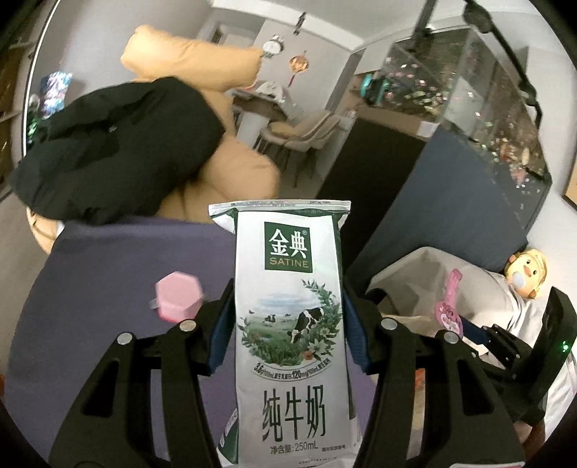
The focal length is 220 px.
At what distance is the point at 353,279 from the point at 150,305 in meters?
0.485

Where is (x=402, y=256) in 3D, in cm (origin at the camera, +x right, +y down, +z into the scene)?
(30.9, 7.1, 53.3)

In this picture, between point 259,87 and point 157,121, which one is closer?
point 157,121

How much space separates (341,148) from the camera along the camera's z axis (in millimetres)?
822

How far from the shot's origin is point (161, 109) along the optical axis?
0.505 meters

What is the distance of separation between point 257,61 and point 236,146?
514 mm

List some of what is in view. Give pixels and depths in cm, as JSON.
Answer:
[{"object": "purple table", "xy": [101, 259], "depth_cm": 26.4}]

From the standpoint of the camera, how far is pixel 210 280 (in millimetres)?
333

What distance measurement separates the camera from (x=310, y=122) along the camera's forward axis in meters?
2.115

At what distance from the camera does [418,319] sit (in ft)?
1.211

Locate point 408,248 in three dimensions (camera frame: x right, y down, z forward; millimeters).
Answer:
(318, 47, 517)

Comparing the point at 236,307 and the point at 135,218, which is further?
the point at 135,218

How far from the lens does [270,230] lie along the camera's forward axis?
10.9cm

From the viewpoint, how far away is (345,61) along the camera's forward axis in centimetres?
328.8

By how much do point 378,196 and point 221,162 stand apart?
43.4 centimetres

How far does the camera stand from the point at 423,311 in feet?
1.351

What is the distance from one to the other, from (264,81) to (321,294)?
3.149m
